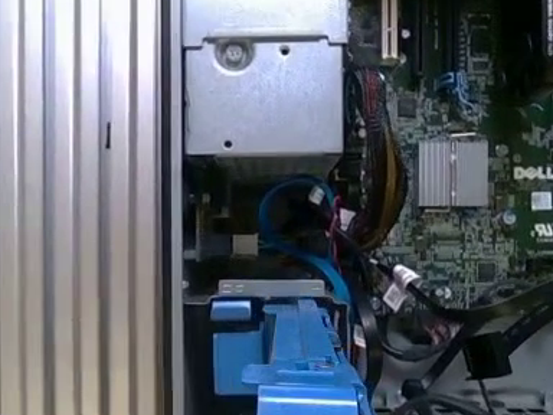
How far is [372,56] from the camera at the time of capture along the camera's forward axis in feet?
1.22

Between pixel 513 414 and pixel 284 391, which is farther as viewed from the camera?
pixel 513 414

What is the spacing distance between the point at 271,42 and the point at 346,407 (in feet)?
0.52

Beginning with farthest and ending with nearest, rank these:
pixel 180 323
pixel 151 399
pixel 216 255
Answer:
pixel 151 399, pixel 216 255, pixel 180 323

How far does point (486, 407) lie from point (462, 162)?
0.530 feet

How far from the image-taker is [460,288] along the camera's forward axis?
1.207ft

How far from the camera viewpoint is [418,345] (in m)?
0.36

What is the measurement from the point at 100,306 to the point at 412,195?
0.730ft

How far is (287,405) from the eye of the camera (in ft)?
0.36

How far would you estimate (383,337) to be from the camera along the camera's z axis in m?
0.37

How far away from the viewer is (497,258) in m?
0.37

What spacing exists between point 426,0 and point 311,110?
0.629 feet

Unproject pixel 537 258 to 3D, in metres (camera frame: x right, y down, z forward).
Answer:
(0.168, 0.033, 0.370)

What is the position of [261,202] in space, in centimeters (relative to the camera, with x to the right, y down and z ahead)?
(-0.8, -0.2, 31.1)

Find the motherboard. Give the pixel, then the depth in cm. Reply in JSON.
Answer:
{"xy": [484, 79], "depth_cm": 37.6}

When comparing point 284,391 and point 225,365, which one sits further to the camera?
point 225,365

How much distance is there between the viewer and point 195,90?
8.98 inches

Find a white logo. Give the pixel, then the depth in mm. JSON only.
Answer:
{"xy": [534, 175], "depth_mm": 372}

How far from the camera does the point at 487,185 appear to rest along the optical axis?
36.5 cm
